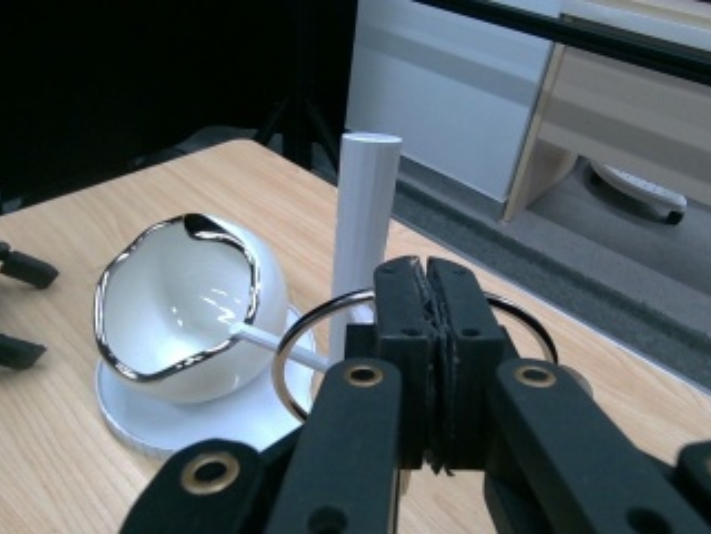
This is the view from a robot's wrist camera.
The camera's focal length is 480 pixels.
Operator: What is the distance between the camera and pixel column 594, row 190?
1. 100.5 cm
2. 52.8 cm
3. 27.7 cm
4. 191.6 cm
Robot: 4
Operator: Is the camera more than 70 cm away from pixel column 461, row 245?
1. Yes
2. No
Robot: 1
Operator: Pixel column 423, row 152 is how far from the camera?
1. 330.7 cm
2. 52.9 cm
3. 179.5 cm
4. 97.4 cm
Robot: 3
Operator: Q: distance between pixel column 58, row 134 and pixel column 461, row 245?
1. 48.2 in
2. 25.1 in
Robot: 1
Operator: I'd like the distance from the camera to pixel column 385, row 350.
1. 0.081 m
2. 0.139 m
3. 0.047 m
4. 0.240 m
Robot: 1
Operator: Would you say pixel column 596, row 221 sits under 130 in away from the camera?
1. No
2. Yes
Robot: 2
